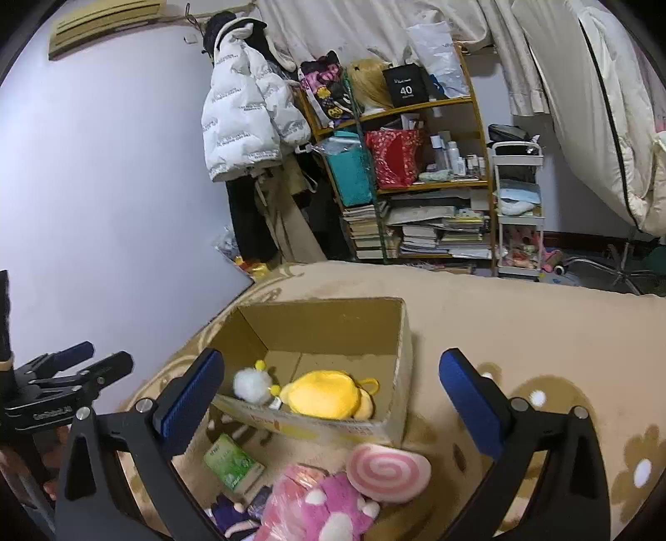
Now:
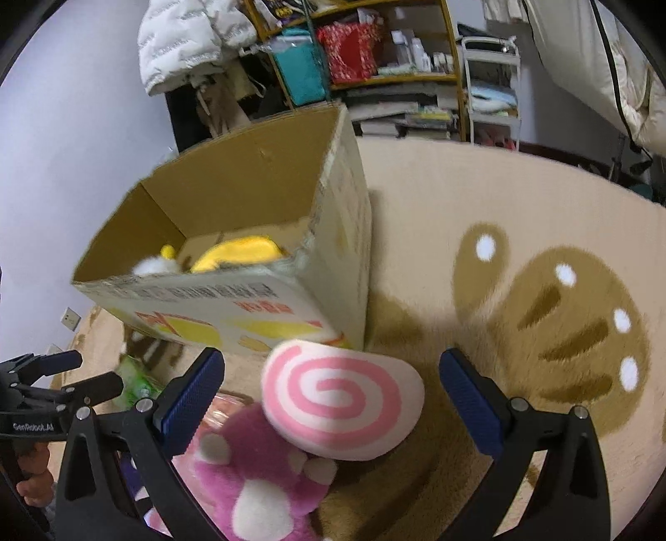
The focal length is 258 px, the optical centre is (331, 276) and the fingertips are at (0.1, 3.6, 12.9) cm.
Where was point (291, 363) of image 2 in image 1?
[365, 455]
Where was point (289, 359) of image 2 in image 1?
[364, 453]
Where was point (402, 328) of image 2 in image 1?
[425, 435]
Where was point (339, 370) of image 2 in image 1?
[389, 459]
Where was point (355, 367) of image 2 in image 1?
[397, 457]
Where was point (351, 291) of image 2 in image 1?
[399, 417]
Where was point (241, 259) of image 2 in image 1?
[329, 392]
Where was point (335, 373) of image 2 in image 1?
[387, 460]
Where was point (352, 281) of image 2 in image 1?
[400, 411]
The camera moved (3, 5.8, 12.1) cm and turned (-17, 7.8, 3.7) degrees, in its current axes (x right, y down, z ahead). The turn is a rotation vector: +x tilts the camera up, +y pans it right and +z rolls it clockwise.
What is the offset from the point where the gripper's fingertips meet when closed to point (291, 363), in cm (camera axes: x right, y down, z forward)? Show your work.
Match in image 1: (365, 455)
Lens distortion: too large to triangulate
Depth by eye: about 12.1 cm
Right of the camera: about -2.0 cm
Down from the camera: about 4.3 cm
Offset = (right, down, depth) - fingertips = (-2.0, 4.3, 12.1) - (0.1, 3.6, 12.9) = (-2.1, 0.7, -0.8) cm
Between the fingers? maybe
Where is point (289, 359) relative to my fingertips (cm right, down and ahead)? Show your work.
Match in image 1: (364, 453)
Lens distortion: too large to triangulate
Depth by eye: about 12.2 cm
Right of the camera: about -2.1 cm
Down from the camera: about 4.1 cm
Offset = (right, down, depth) - fingertips = (-2.1, 4.1, 12.2) - (0.1, 3.6, 12.9) = (-2.2, 0.5, -0.7) cm
Between the fingers? maybe
